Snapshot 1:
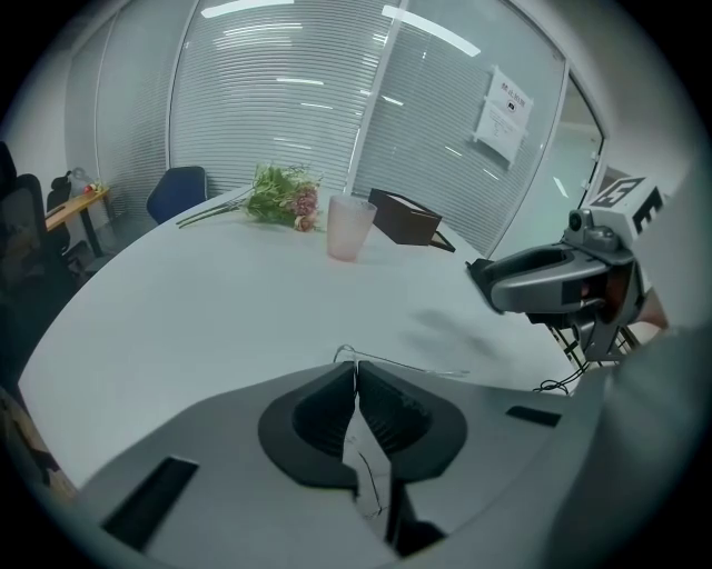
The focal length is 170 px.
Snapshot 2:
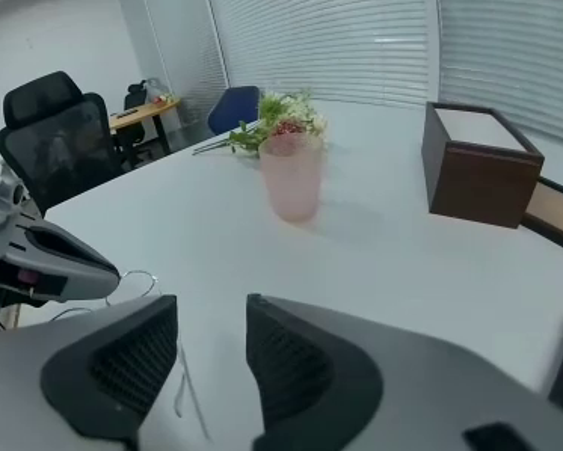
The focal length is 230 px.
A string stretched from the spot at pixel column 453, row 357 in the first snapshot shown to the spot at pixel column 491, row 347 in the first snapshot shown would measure nine centimetres.
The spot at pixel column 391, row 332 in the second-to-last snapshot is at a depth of nineteen centimetres.
